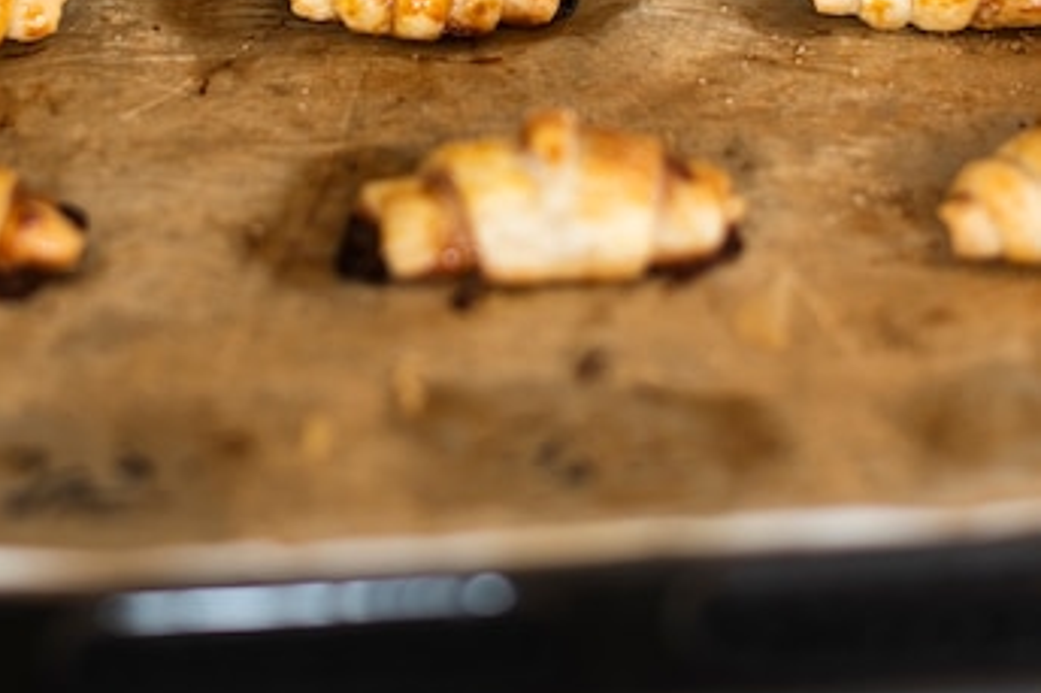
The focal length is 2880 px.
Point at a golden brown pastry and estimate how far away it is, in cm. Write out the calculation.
Location: (543, 210)
Edges: (349, 225), (736, 195)
Size in the image = sqrt((736 - 349)^2 + (225 - 195)^2) = 388 px
True size ≈ 7.3 cm
Depth = focal length * true size / size in the image = 2880 * 7.3 / 388 = 54.2 cm
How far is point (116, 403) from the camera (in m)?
0.52
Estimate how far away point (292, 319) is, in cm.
53.5
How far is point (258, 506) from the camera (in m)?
0.49
